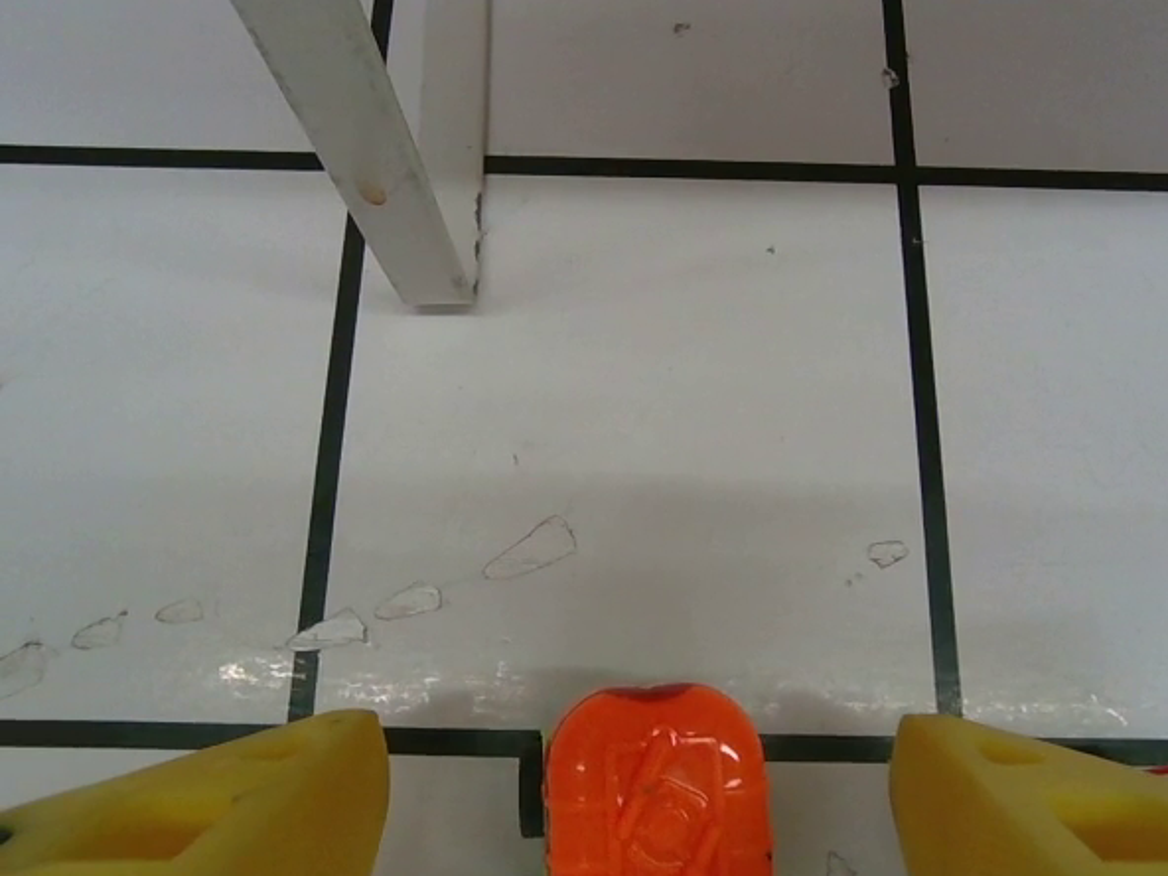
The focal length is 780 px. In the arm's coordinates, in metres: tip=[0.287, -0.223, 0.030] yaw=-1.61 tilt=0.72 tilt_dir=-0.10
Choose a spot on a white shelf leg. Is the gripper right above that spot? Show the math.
White shelf leg: at (312, 36)
Where the gripper would land: (639, 750)
Offset right in the image ≈ -0.034 m
Offset up in the image ≈ 0.070 m
Image right, in the arm's axes = (cos(yaw), sin(yaw)) = (cos(-1.61), sin(-1.61)) = (-0.039, -0.999)
Image up, in the arm's axes = (-sin(yaw), cos(yaw)) = (0.999, -0.039)
Move = offset right × image right + offset up × image up = -0.034 × (-0.039, -0.999) + 0.070 × (0.999, -0.039) = (0.071, 0.031) m
Target = tip + move = (0.287, -0.223) + (0.071, 0.031) = (0.358, -0.192) m
Length of the move = √(0.071² + 0.031²) = 0.077 m
Lined up (within 0.02 m)? 0.077 ≥ 0.02, so no
